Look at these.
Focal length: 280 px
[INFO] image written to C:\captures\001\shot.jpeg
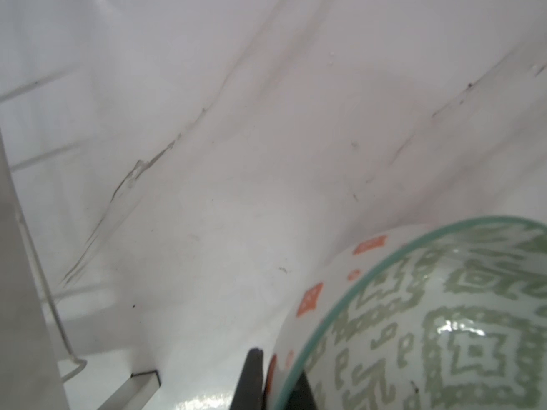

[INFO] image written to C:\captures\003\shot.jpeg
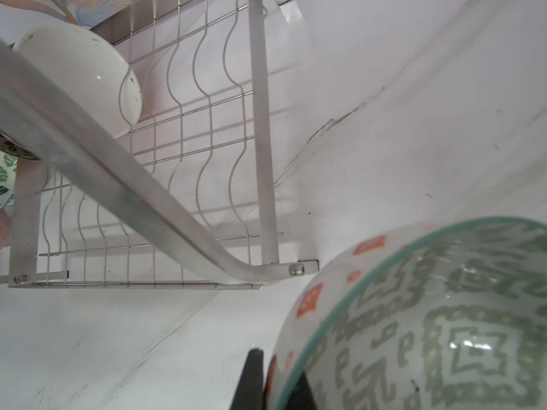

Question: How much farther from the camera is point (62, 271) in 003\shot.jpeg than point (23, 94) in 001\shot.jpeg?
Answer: 9.3 inches.

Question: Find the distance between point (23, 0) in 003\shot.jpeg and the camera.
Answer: Around 16.5 inches.

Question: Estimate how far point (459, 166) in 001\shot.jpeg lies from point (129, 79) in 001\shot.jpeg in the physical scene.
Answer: Around 7.2 inches.

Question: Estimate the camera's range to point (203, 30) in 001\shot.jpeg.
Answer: Around 6.1 inches.

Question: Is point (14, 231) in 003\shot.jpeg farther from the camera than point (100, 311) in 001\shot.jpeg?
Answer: Yes.

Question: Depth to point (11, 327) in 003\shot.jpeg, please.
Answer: Around 18.2 inches.

